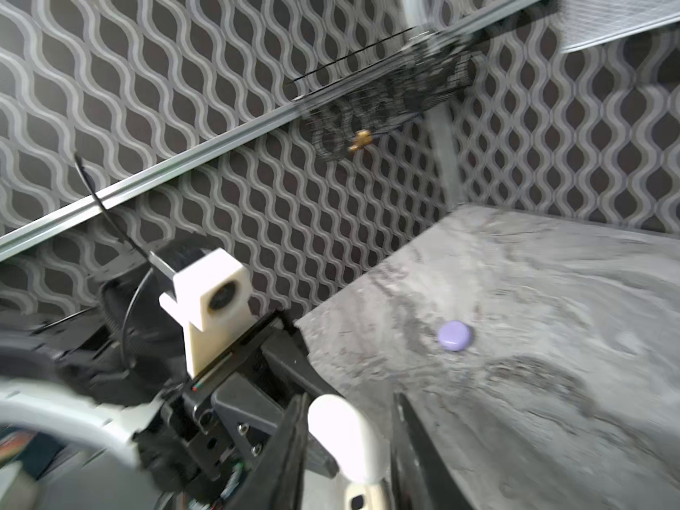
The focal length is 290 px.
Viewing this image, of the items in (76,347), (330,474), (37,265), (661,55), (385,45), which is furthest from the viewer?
(385,45)

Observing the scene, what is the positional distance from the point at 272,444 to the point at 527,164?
0.750 m

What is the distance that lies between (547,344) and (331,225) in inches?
19.37

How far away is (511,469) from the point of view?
0.297 meters

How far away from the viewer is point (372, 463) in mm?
138

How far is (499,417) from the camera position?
339 millimetres

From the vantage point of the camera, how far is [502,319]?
445mm

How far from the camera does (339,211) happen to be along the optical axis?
721 millimetres

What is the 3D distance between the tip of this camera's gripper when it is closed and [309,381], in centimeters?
9.4

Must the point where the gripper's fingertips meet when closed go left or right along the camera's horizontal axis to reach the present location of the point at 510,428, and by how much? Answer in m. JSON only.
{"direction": "right", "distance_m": 0.195}

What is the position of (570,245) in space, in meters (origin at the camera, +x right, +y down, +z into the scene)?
(0.427, -0.017, 0.511)

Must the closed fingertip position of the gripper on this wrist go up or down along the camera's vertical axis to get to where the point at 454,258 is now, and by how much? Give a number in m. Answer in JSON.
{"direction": "up", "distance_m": 0.042}

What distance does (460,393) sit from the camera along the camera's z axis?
0.382 metres

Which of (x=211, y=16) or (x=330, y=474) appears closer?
(x=330, y=474)

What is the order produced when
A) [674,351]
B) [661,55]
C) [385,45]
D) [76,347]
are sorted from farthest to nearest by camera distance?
[385,45] → [661,55] → [674,351] → [76,347]

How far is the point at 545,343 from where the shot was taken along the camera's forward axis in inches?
15.24

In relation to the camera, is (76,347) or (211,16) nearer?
(76,347)

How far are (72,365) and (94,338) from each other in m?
0.024

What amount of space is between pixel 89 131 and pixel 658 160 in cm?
93.3

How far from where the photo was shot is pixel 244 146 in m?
0.589

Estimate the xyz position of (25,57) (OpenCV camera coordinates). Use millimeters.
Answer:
(-469, -278, 433)

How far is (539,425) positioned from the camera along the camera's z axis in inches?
12.46

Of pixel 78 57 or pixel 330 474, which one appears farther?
pixel 78 57

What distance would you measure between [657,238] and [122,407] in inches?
29.88

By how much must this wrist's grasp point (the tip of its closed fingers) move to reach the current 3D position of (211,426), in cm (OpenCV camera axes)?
(-8.0, 5.0, 8.4)

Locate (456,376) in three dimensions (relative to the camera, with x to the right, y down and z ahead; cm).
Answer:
(16.6, 16.1, 40.3)

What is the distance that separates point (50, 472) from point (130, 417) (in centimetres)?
54.0
